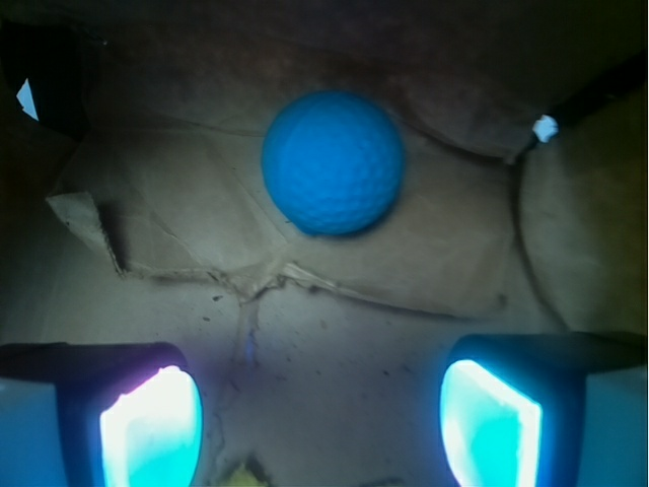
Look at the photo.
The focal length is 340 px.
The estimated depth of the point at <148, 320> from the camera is 11.6 cm.
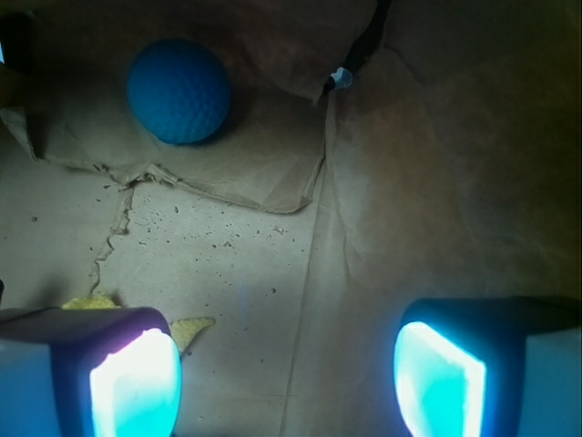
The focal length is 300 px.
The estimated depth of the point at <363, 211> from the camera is 13.1 cm.
